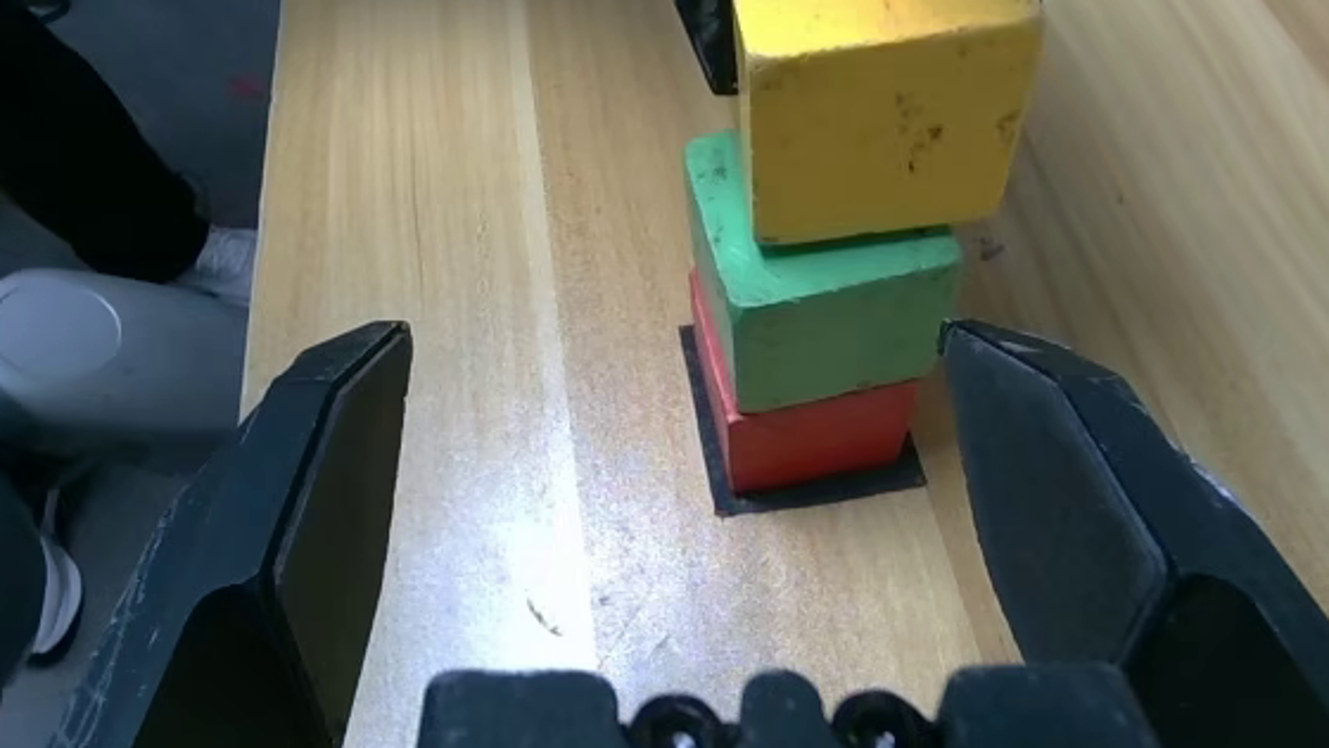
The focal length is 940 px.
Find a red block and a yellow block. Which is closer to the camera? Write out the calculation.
Red block: pixel (853, 430), depth ≈ 19.8 cm
Yellow block: pixel (888, 10), depth ≈ 12.9 cm
Compare the depths: 12.9 < 19.8
Answer: yellow block
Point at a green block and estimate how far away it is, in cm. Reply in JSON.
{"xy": [824, 319], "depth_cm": 16.4}
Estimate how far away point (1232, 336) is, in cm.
21.5
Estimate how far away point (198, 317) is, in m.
0.470
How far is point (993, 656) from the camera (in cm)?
18.6
